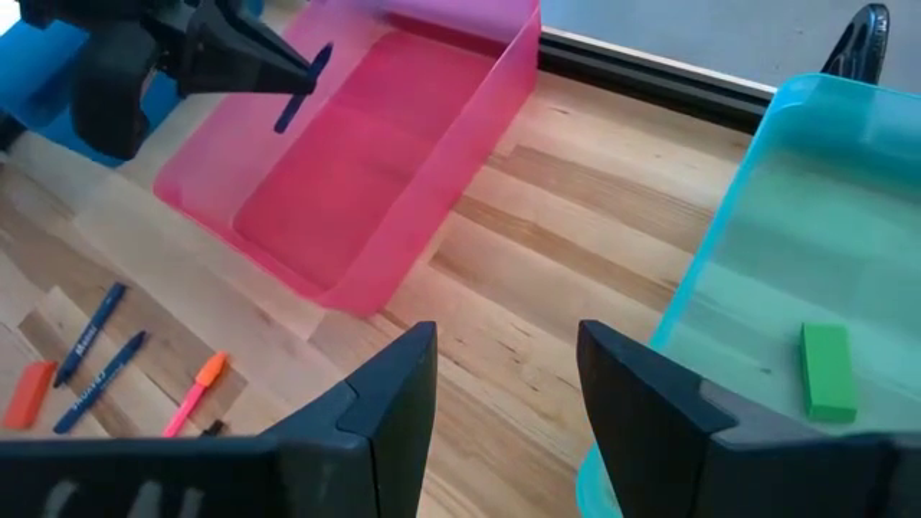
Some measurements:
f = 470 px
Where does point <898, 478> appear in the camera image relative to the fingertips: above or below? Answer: Below.
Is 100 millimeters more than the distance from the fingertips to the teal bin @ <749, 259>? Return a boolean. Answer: False
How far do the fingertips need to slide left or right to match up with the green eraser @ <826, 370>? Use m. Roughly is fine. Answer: 0.17 meters right.
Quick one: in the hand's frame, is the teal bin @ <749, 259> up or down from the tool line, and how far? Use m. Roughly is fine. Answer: 0.04 meters down.
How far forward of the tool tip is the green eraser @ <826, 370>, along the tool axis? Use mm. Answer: 111 millimeters.
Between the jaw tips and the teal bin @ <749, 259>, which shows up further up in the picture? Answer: The teal bin @ <749, 259>.
